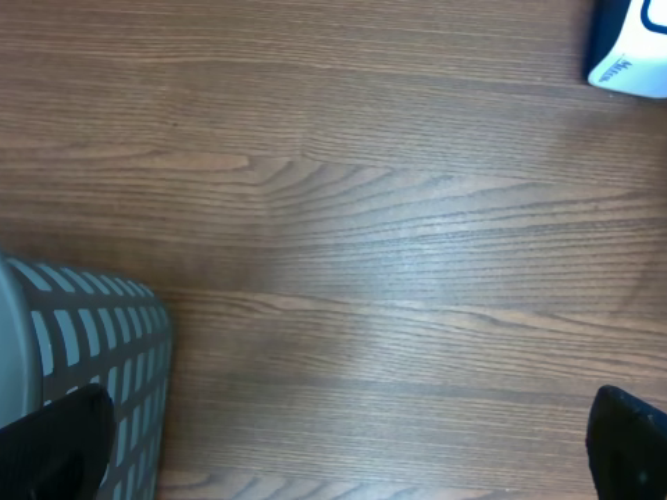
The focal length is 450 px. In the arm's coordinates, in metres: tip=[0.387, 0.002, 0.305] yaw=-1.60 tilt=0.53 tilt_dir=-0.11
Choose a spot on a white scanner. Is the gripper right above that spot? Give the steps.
White scanner: pixel (659, 39)
Spot straight below the gripper: (326, 311)
Gap right in the image ≈ 0.266 m
Gap up in the image ≈ 0.228 m
Image right, in the arm's axes = (cos(yaw), sin(yaw)) = (cos(-1.60), sin(-1.60)) = (-0.029, -1.000)
Image up, in the arm's axes = (-sin(yaw), cos(yaw)) = (1.000, -0.029)
Move = gap right × image right + gap up × image up = 0.266 × (-0.029, -1.000) + 0.228 × (1.000, -0.029) = (0.220, -0.273) m
Target = tip + move = (0.387, 0.002) + (0.220, -0.273) = (0.607, -0.271) m
Length of the move = √(0.220² + (-0.273)²) = 0.351 m
Lined up (within 0.02 m)? 0.351 ≥ 0.02, so no
